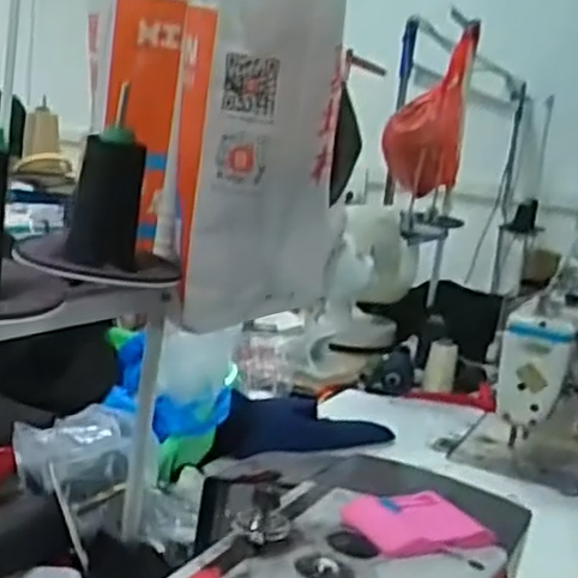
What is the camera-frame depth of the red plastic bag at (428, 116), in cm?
165.3
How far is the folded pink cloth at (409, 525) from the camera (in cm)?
44.4
